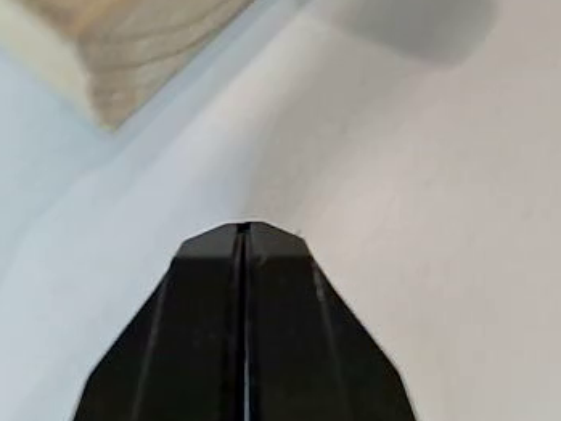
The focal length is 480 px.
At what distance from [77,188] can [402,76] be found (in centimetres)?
8.6

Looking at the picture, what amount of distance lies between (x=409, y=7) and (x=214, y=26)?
5.3 cm

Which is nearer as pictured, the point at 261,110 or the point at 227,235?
the point at 227,235

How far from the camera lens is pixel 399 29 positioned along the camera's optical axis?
13.2cm

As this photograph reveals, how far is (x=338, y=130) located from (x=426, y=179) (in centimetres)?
2.3

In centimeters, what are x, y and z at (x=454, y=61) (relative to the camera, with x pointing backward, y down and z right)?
(-12.8, -3.8, 4.4)

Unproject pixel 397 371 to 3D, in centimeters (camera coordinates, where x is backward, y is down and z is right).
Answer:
(-6.4, 2.1, 1.5)

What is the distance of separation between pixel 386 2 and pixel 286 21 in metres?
0.03

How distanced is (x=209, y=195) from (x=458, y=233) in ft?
0.18

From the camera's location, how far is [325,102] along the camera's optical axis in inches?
4.86

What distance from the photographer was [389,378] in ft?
0.21

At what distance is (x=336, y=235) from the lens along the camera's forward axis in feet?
0.36

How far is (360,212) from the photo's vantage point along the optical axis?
112mm

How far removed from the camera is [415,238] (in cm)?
10.9

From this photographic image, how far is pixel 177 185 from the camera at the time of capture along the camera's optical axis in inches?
4.53

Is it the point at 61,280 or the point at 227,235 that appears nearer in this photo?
the point at 227,235

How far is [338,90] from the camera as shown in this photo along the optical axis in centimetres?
12.5

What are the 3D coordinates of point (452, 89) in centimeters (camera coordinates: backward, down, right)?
(-12.4, -3.0, 4.2)

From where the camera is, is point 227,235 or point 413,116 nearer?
point 227,235

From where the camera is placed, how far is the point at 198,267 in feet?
0.24

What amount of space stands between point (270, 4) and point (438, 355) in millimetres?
101
